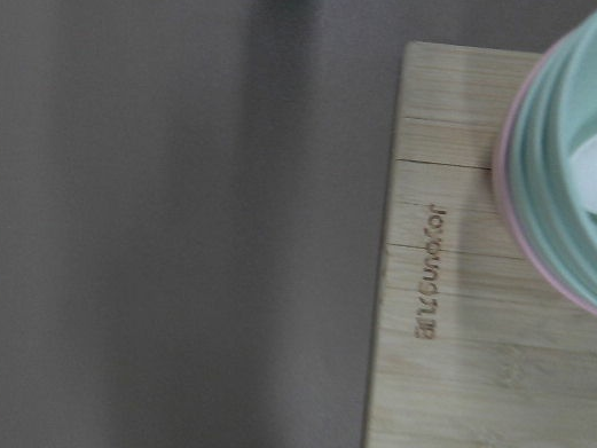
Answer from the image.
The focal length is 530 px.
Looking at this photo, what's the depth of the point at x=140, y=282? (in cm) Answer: Maybe 29.9cm.
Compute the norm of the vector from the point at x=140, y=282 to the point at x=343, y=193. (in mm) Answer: Looks like 126mm.
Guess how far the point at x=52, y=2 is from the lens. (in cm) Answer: That's 29.7cm.
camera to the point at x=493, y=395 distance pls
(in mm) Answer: That's 284mm.
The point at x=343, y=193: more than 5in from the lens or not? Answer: Yep.
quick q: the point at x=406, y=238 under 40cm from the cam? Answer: Yep.
